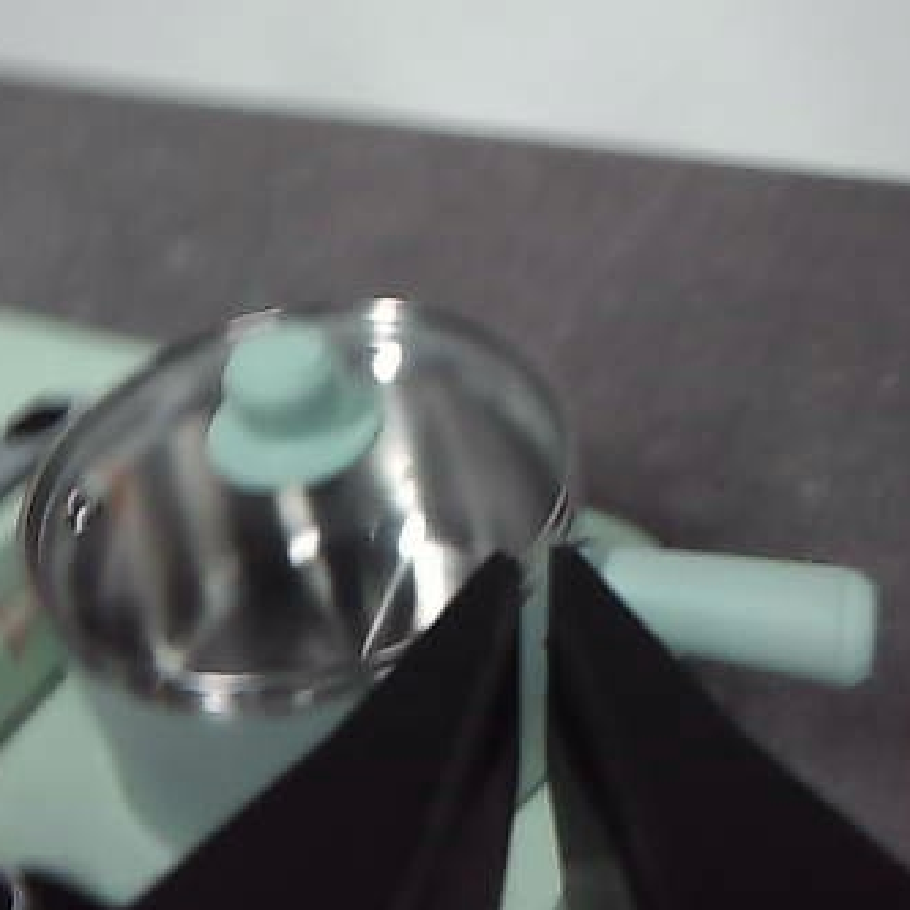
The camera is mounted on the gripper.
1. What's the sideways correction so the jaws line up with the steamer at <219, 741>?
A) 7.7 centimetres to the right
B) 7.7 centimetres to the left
B
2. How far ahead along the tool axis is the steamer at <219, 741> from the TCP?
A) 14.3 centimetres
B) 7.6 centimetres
A
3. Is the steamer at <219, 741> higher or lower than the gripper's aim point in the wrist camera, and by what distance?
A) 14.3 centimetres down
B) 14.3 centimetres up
A
